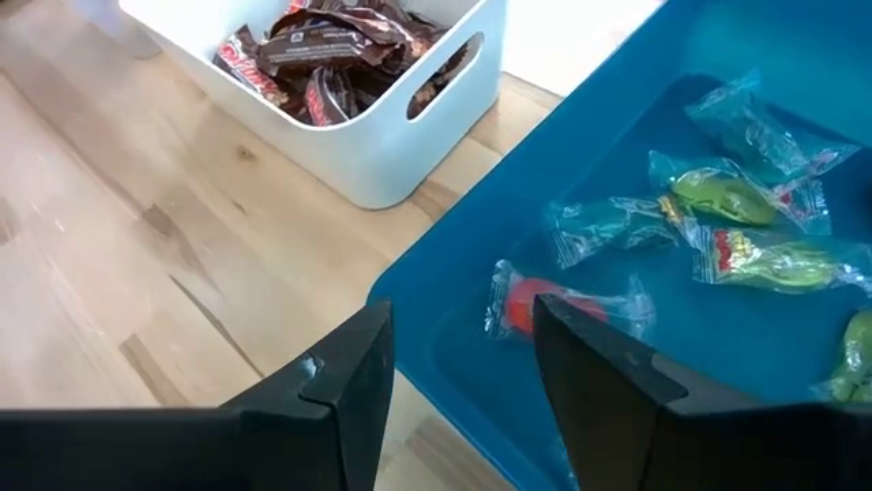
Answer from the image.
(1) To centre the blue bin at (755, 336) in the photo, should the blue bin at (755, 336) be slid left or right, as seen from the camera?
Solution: left
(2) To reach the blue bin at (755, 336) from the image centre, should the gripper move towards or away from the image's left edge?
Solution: away from
